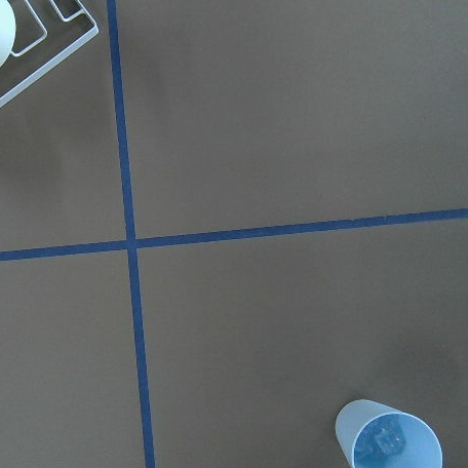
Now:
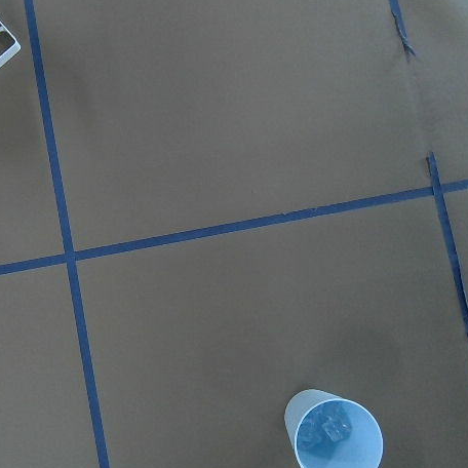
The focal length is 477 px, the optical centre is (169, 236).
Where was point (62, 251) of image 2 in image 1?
[124, 238]
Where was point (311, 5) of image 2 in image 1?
[397, 9]
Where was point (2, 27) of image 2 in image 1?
[83, 9]
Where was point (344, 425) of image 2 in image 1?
[397, 439]
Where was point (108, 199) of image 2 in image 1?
[174, 190]
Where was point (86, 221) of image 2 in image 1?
[151, 209]
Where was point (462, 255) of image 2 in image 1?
out of view
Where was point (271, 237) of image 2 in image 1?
[336, 242]
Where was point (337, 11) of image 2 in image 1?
[423, 17]
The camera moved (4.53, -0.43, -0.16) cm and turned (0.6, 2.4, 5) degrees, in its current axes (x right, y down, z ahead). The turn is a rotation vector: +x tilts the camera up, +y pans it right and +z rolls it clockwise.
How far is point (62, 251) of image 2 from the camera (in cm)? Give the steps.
Match in image 1: (124, 238)
Lens distortion: small
Without the rotation = (124, 238) rotated by (-0.6, -2.4, -5) degrees = (104, 248)
Disparity in x = 104 − 62 = 42 px
Pixels from centre = 104 − 169 = -65 px
Depth = (focal length × move right − pixels from centre × move ahead) / disparity = (477 × 4.53 − (-65) × (-0.16)) / 42 = (2160.81 − 10.4) / 42 = 2150.41 / 42 = 51.2 cm
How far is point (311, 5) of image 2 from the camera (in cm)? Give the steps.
Match in image 1: (397, 9)
Lens distortion: small
Without the rotation = (397, 9) rotated by (-0.6, -2.4, -5) degrees = (352, 1)
Disparity in x = 352 − 311 = 41 px
Pixels from centre = 352 − 169 = 183 px
Depth = (focal length × move right − pixels from centre × move ahead) / disparity = (477 × 4.53 − 183 × (-0.16)) / 41 = (2160.81 − (-29.28)) / 41 = 2190.09 / 41 = 53.4 cm
